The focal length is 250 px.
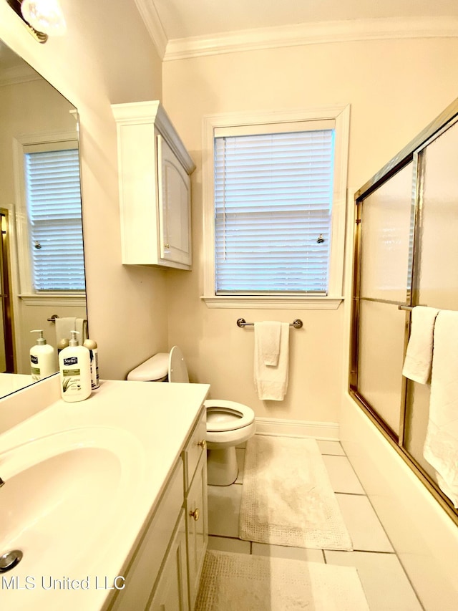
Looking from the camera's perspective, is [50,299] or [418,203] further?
[418,203]

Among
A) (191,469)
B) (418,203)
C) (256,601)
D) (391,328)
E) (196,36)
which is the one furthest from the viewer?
(196,36)

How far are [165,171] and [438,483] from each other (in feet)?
5.93

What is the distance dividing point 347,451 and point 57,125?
7.78ft

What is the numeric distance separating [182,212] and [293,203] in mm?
811

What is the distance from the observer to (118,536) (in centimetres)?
42

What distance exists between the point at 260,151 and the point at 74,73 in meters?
1.22

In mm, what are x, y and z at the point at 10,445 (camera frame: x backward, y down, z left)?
(-667, 368, 574)

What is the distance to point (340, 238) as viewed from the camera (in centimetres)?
181

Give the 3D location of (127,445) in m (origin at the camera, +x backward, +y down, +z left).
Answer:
(-0.65, 0.36, 0.26)

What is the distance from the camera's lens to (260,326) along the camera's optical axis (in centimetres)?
187

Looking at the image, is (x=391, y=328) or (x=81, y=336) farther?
(x=391, y=328)

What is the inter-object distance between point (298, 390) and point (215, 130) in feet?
6.67

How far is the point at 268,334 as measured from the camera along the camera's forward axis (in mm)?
1861

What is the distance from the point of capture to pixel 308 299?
73.3 inches

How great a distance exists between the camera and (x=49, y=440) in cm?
68

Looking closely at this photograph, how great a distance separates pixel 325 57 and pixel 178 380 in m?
2.35

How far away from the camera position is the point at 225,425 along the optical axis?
1429 mm

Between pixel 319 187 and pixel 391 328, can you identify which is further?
pixel 319 187

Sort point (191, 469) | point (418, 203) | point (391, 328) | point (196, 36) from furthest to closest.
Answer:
1. point (196, 36)
2. point (391, 328)
3. point (418, 203)
4. point (191, 469)

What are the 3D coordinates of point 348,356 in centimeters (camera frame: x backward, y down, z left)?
(-182, 36, -86)

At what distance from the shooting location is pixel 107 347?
1.23 m

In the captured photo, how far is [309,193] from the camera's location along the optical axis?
1.84 m
